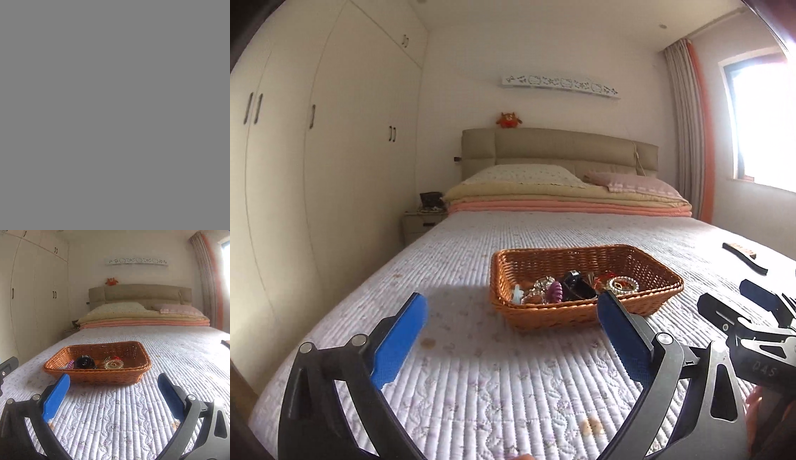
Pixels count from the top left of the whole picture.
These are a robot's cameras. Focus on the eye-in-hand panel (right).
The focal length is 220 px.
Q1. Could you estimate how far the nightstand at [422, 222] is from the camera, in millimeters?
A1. roughly 1696 millimetres

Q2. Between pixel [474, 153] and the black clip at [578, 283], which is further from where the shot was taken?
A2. pixel [474, 153]

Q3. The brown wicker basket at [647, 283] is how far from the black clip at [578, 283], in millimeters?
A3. roughly 142 millimetres

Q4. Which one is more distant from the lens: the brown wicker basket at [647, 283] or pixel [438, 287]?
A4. pixel [438, 287]

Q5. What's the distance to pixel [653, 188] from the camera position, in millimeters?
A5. roughly 1291 millimetres

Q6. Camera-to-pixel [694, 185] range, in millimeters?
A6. roughly 1614 millimetres

